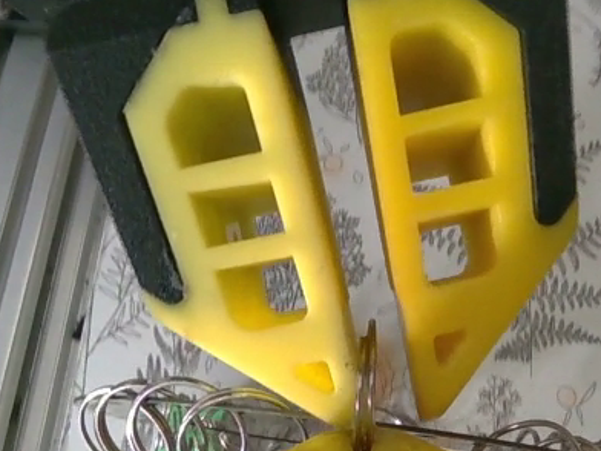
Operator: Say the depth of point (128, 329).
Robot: 26.0 cm, roughly.
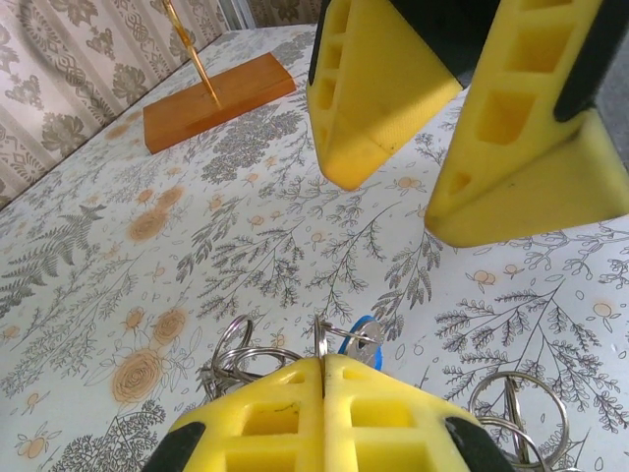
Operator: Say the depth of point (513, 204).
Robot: 7.5 cm, roughly.
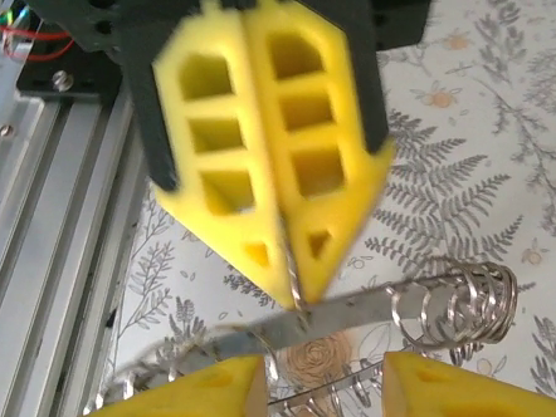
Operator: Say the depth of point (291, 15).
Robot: 9.6 cm, roughly.
